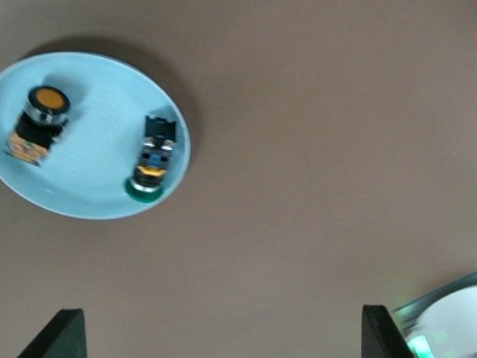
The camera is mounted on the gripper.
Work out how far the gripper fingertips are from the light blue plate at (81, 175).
That's about 13.6 inches.
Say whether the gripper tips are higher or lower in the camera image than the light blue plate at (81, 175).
In the camera image, the gripper tips appear lower than the light blue plate at (81, 175).
